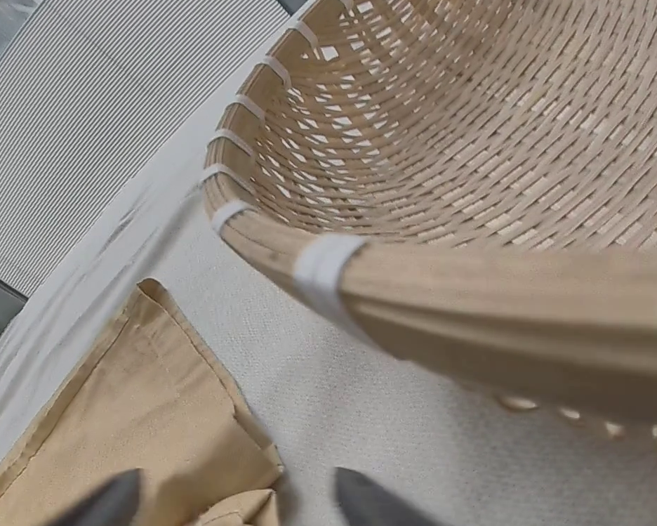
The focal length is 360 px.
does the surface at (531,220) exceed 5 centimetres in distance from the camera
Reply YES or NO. YES
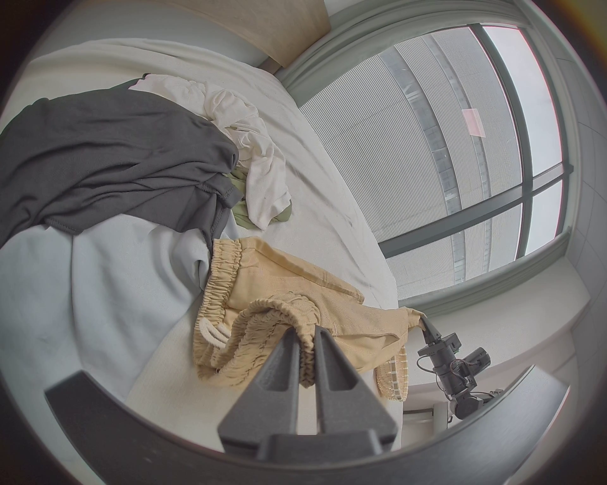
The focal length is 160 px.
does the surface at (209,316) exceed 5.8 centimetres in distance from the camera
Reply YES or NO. YES
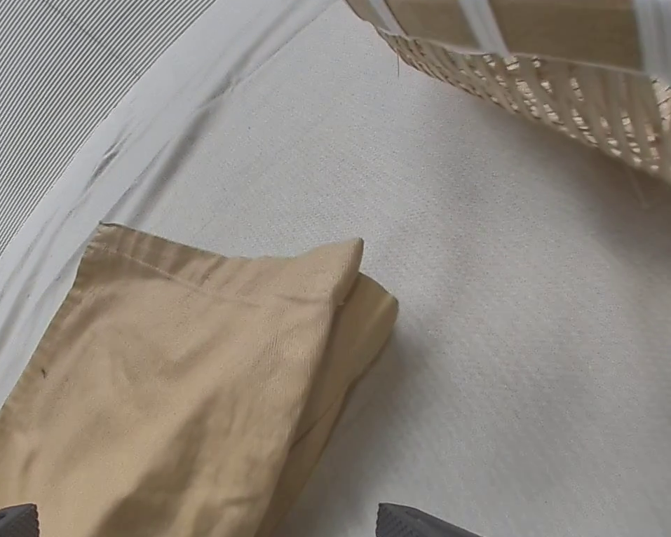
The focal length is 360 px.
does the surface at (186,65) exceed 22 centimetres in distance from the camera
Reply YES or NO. YES
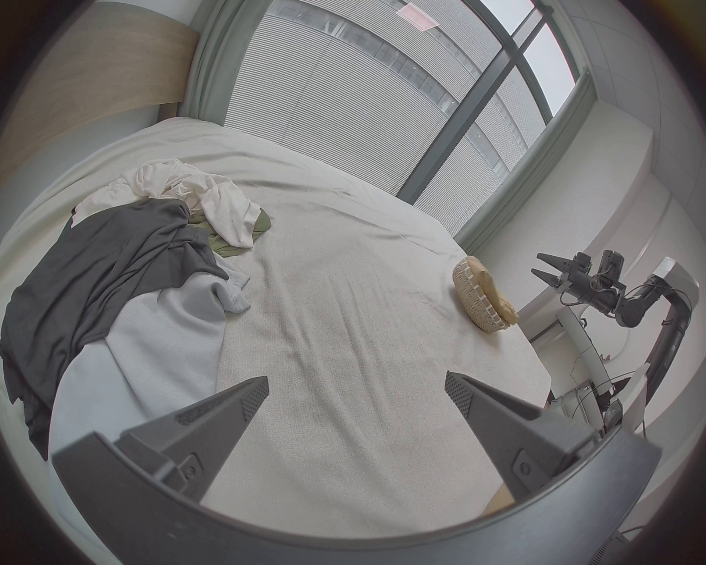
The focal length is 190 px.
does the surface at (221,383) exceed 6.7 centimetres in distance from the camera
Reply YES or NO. YES
